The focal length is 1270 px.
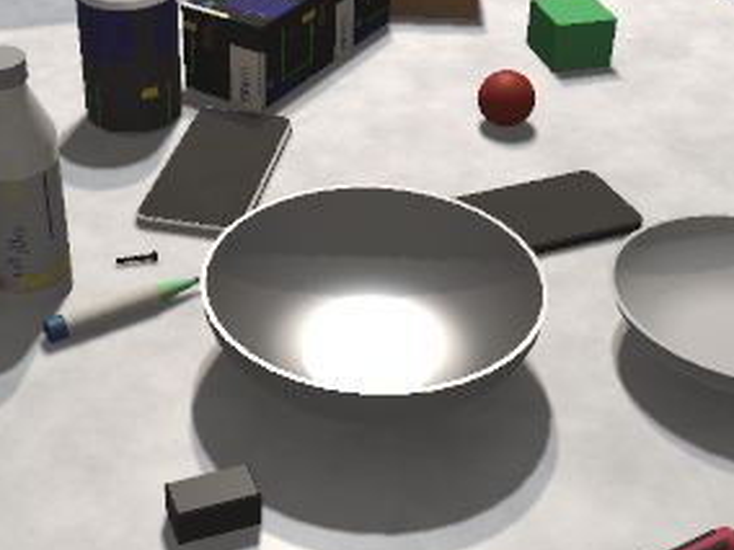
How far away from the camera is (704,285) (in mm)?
804

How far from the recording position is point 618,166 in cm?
92.8

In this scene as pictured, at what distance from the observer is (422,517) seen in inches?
25.57

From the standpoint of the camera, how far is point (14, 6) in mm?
1118

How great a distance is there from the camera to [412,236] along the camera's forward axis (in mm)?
791

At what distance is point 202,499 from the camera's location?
0.622m

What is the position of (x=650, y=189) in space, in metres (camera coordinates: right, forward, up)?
(0.196, 0.904, 0.060)

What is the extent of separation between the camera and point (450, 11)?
3.664ft

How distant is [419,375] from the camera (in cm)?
73.0

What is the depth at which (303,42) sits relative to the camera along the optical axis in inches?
39.10
